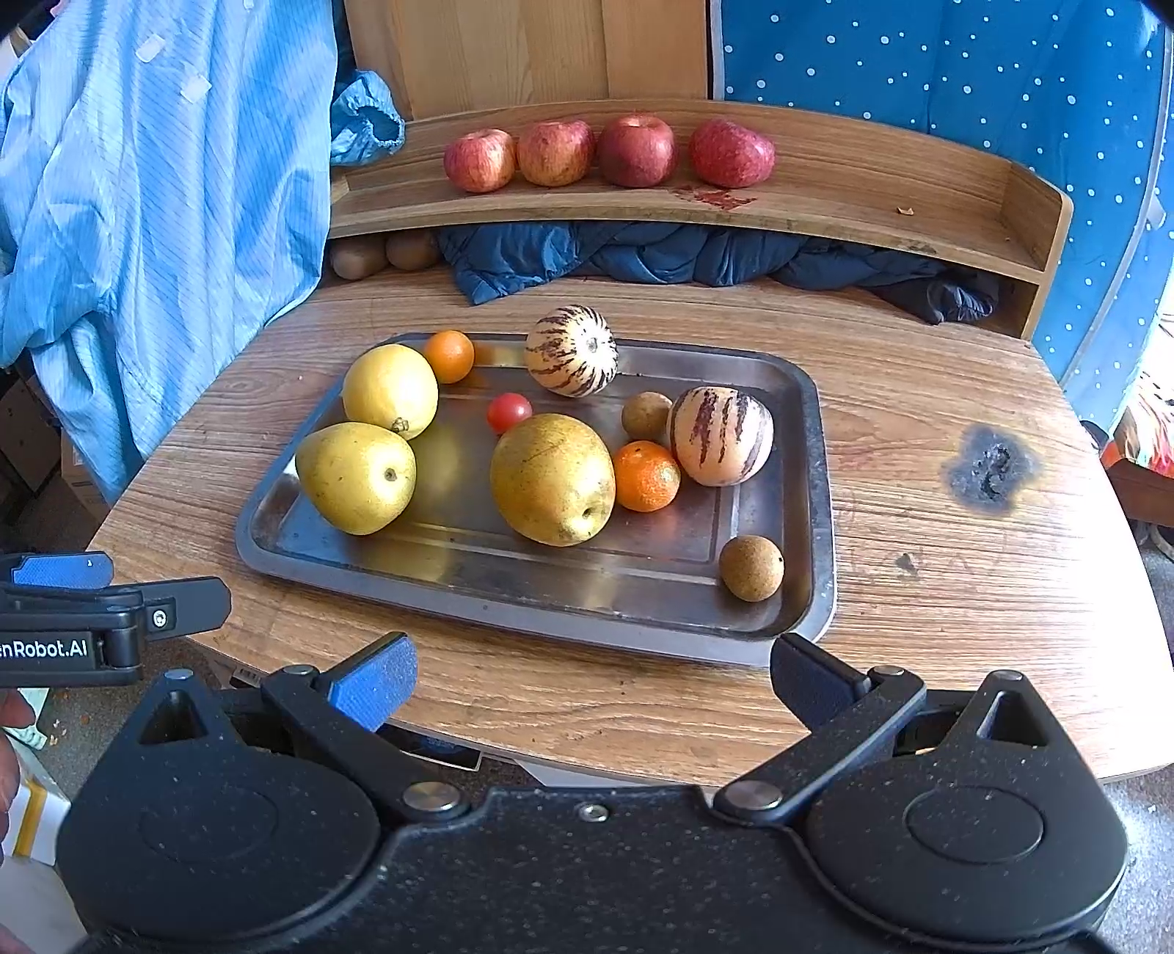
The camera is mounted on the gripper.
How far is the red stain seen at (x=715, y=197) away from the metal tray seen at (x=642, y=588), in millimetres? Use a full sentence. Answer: A straight line from the red stain seen at (x=715, y=197) to the metal tray seen at (x=642, y=588) would be 309 mm long.
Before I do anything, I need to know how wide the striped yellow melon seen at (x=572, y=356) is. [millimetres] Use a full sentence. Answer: The breadth of the striped yellow melon seen at (x=572, y=356) is about 51 mm.
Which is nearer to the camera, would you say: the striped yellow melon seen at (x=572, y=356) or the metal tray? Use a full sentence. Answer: Looking at the striped yellow melon seen at (x=572, y=356) and the metal tray, the camera sits closer to the metal tray.
